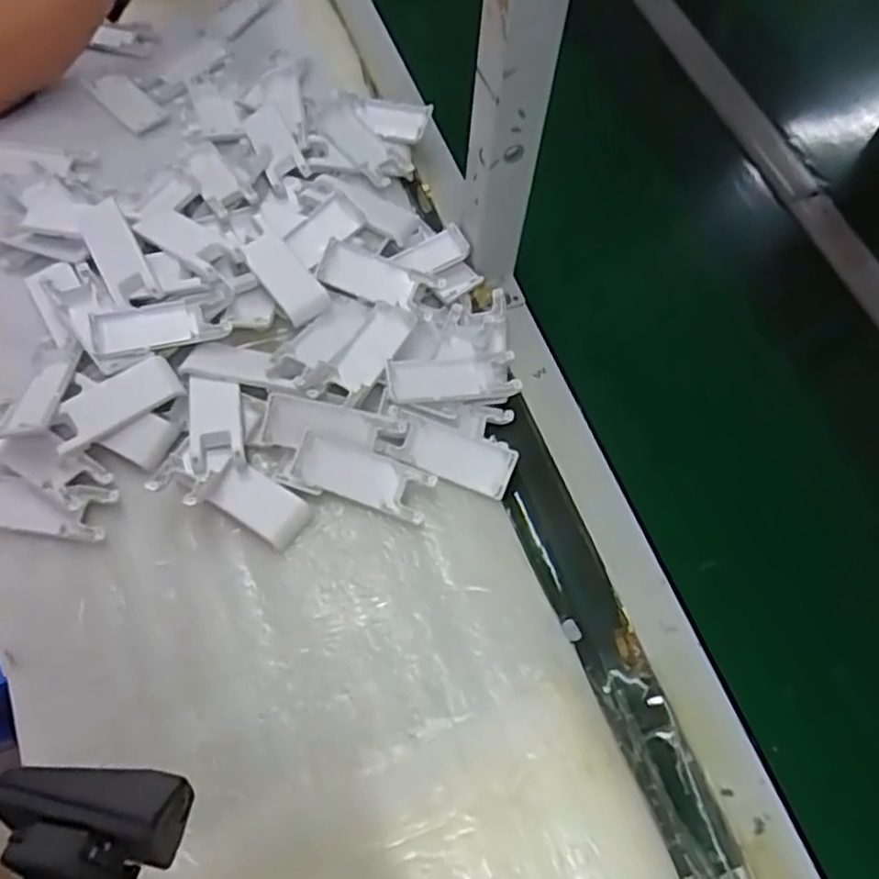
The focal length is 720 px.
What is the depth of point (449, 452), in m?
0.545
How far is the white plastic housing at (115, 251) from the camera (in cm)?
58.8
